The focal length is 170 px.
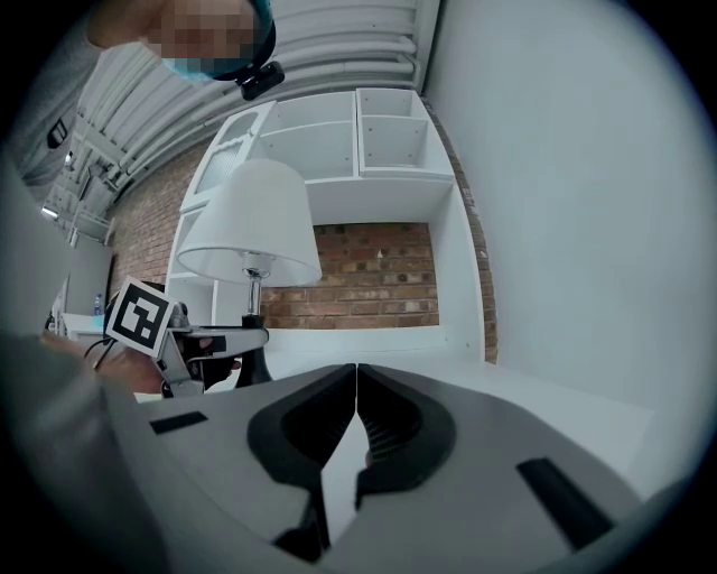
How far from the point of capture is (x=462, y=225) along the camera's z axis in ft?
1.38

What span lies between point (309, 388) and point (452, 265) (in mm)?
540

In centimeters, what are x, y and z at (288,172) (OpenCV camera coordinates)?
(-10.7, -17.2, 21.8)

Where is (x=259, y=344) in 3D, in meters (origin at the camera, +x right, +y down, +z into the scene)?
(-0.133, 0.080, 0.200)

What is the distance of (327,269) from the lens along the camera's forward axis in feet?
2.31

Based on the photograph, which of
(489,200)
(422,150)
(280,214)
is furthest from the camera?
(489,200)

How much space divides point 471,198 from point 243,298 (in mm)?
1127

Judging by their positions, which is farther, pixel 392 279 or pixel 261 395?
pixel 392 279

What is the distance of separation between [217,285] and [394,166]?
33.96 inches

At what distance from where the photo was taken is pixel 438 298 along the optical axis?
0.60 meters

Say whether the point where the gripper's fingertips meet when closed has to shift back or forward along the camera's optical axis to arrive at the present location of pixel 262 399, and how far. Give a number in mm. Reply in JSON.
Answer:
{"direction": "back", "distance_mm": 48}

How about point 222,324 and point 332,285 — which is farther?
point 332,285

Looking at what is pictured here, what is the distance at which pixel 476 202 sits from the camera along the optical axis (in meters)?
0.73

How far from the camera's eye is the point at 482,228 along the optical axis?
2.350ft

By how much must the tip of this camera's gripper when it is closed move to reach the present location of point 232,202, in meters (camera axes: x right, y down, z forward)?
(-0.142, -0.150, 0.054)

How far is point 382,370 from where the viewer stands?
0.10 meters

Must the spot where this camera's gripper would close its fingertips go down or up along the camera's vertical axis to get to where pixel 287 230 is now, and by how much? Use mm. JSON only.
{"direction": "up", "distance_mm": 118}

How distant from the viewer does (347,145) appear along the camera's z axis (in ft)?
1.95

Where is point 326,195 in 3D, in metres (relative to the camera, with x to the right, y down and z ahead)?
(-0.104, -0.284, 0.496)

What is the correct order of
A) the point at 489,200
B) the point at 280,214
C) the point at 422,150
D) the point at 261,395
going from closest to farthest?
1. the point at 261,395
2. the point at 280,214
3. the point at 422,150
4. the point at 489,200

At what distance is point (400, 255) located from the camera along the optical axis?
706 millimetres

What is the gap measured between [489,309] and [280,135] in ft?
3.79

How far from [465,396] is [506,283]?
2.551ft

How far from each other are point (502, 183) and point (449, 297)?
0.57 metres

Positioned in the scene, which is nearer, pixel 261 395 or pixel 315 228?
pixel 261 395

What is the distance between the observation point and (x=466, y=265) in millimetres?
417

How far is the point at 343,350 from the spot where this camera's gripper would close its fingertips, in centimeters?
51.4
